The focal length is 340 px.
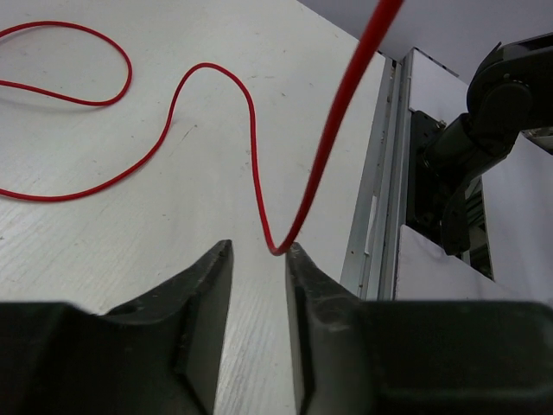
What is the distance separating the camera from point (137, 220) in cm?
21.5

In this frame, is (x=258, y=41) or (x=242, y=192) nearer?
(x=242, y=192)

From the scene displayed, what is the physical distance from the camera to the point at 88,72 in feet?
0.859

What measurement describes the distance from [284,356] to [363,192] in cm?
18.4

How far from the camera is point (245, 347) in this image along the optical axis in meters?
0.201

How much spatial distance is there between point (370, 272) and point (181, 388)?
0.762 ft

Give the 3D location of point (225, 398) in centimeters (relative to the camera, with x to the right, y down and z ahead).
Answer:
(-2.4, 10.1, 18.2)

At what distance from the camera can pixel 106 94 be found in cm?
25.7

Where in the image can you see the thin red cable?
(326,147)

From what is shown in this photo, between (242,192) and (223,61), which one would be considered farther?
(223,61)

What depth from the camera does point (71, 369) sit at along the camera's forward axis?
3.8 centimetres

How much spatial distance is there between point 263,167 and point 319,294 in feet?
0.677

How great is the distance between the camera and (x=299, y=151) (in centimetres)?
31.4

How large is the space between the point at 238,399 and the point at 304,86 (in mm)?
311

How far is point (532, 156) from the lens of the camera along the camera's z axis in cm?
54.5

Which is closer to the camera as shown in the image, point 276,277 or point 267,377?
point 267,377

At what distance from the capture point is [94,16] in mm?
298

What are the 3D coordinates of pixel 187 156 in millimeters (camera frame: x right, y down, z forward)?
(-63, -41, 257)
